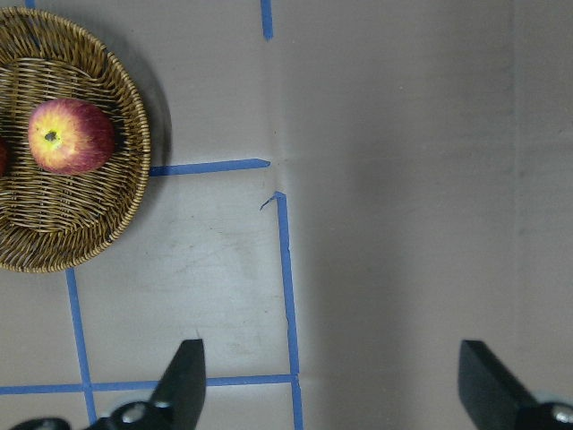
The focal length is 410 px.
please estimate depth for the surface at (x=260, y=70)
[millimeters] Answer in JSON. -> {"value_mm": 410}
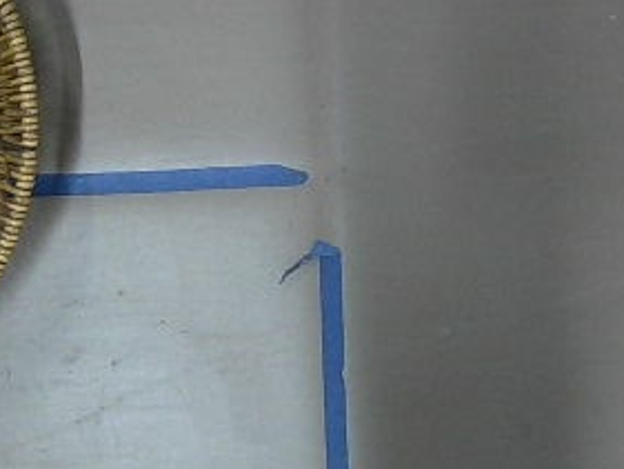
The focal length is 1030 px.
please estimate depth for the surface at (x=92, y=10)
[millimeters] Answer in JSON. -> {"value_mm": 446}
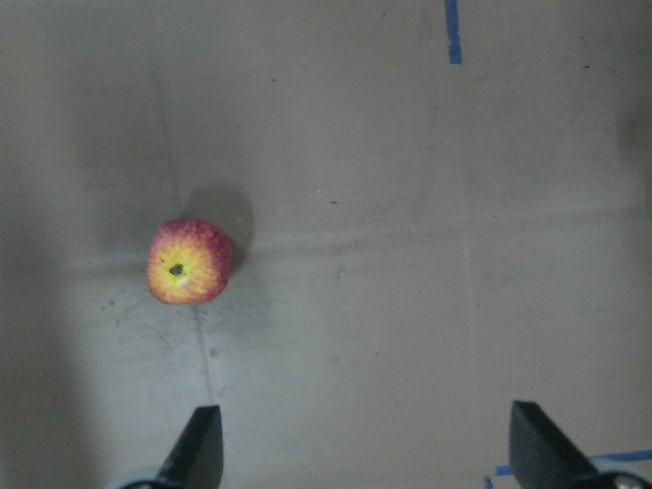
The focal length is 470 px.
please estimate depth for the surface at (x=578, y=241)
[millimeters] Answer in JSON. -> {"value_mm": 409}
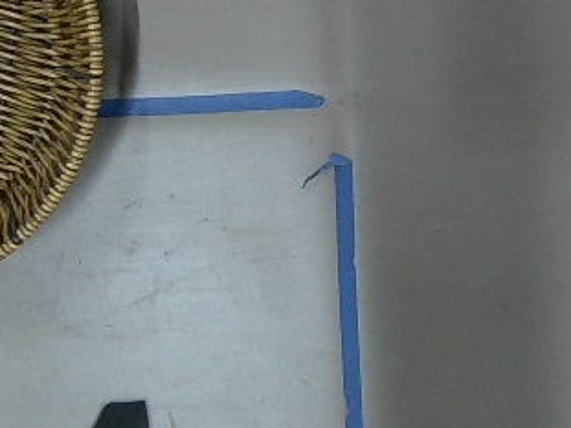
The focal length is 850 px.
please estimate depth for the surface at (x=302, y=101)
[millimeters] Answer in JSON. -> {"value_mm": 454}
